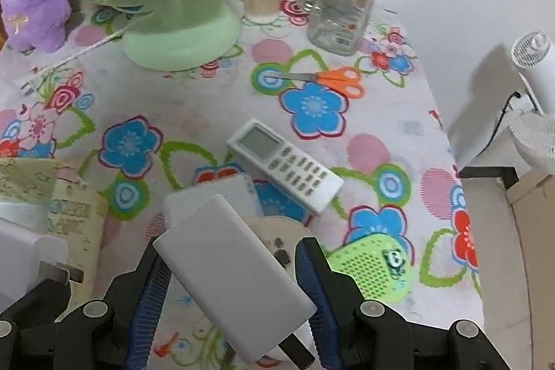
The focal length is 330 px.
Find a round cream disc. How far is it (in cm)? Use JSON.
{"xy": [279, 236], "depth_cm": 29.9}
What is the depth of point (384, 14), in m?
0.48
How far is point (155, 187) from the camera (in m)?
0.34
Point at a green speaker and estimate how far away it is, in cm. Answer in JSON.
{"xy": [375, 268], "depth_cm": 28.0}
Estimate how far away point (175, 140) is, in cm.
36.1
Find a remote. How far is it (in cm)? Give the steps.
Position in the image: (284, 166)
Endpoints: (234, 133), (331, 200)
Size in pixels = sqrt((331 - 234)^2 + (200 - 133)^2) = 118 px
Real size: about 12.0 cm
Depth = focal length * real size / size in pixels = 330 * 12.0 / 118 = 33.6 cm
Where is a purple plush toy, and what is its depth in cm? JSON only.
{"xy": [33, 6], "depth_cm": 38.5}
